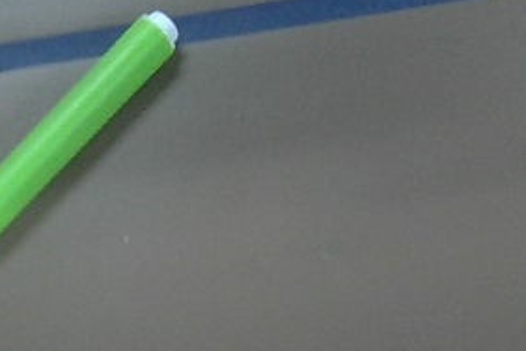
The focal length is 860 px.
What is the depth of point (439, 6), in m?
0.282
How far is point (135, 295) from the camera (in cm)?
27.5
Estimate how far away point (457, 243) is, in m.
0.271
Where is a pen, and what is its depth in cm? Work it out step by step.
Pixel: (144, 45)
Endpoints: (10, 153), (44, 186)
Apparent span = sqrt((44 - 10)**2 + (186 - 153)**2) = 47 px
Physical span ~ 1.5 cm
Depth = focal length * physical span / apparent span = 860 * 1.5 / 47 = 27.4 cm
